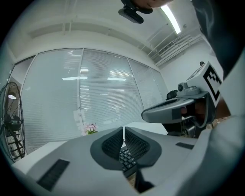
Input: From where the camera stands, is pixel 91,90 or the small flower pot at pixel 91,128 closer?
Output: the small flower pot at pixel 91,128
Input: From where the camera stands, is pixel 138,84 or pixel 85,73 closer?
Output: pixel 85,73
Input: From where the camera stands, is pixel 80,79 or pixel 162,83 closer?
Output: pixel 80,79
